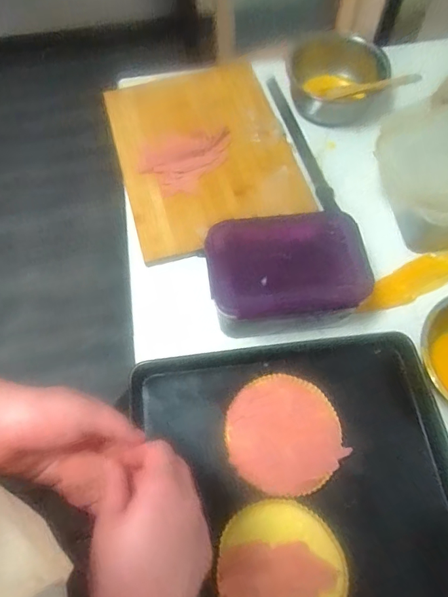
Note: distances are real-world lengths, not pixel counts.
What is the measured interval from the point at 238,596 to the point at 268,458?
0.498ft

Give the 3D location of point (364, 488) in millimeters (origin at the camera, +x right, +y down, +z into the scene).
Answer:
(182, 247, 605)

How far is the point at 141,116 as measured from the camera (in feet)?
2.792

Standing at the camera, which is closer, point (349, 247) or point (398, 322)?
point (349, 247)

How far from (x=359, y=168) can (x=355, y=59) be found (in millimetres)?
206

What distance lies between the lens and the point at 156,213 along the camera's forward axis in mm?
772

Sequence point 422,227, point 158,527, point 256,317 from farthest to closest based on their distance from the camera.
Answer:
point 422,227
point 256,317
point 158,527

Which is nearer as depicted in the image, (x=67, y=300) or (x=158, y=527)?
(x=158, y=527)

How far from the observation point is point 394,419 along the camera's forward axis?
0.620m

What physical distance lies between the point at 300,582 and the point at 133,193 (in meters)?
0.614

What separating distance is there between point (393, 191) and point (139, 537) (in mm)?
625

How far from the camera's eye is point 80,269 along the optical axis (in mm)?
1817

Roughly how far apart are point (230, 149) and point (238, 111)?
0.088 meters

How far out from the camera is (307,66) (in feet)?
2.795

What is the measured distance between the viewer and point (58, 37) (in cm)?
203.9

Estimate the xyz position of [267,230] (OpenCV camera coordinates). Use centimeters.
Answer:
(6.0, -9.4, 63.4)

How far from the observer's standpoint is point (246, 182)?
81.0 cm

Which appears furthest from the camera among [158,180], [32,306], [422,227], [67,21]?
[67,21]

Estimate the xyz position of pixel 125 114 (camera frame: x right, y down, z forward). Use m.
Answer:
(-0.189, -0.353, 0.863)

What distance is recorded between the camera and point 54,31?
6.583 ft

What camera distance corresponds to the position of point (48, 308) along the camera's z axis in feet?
5.740

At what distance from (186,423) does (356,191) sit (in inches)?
21.37

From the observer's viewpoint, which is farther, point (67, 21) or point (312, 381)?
point (67, 21)
